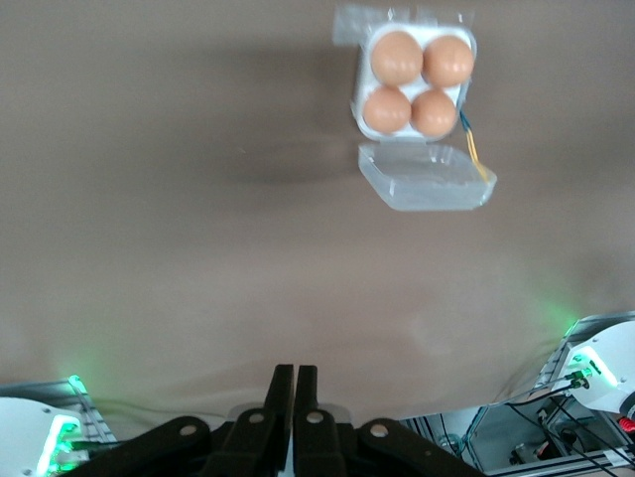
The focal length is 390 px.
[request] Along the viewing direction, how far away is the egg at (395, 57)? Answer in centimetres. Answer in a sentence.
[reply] In camera coordinates, the egg at (395, 57) has a depth of 32.2 centimetres.
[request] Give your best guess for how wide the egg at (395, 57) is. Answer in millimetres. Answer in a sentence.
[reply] The real-world width of the egg at (395, 57) is close to 44 millimetres.
